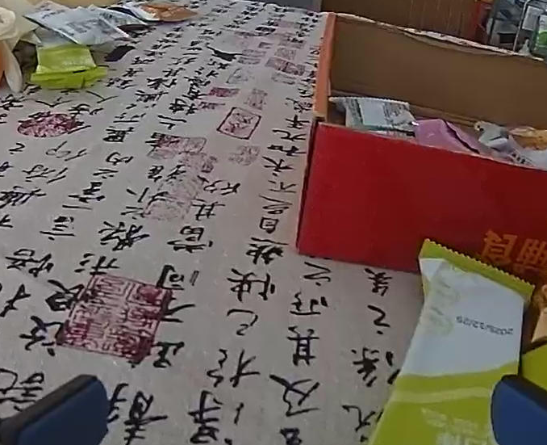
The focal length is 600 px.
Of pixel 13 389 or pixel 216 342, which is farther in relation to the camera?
pixel 216 342

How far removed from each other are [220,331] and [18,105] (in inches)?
10.30

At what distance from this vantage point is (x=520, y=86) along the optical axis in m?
0.448

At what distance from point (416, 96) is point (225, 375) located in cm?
32.0

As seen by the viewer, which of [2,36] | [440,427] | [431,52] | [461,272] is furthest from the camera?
[431,52]

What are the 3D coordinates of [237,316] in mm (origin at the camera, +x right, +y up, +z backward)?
(-15, -39, -248)

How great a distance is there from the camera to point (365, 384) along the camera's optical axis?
22.4cm

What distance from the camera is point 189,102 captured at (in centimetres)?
43.7

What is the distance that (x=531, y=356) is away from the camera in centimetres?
21.0

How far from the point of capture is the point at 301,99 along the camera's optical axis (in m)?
0.470

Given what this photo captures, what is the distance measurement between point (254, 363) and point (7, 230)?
0.141m

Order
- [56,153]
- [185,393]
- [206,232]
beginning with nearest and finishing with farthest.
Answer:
[185,393], [206,232], [56,153]

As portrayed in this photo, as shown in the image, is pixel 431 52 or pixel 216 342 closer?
pixel 216 342

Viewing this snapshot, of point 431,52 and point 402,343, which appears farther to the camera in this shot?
point 431,52

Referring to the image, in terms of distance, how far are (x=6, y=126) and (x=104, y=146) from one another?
0.076 meters

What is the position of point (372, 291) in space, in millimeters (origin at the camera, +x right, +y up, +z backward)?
(46, -32, -275)

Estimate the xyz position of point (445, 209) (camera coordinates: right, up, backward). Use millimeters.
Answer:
(78, 6, -265)

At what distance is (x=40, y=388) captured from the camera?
200 mm

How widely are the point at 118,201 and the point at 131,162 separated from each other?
45 mm

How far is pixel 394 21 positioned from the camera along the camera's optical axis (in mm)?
1249

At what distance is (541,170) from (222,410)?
0.168 m

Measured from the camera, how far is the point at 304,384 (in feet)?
0.724

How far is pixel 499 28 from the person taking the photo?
2240mm
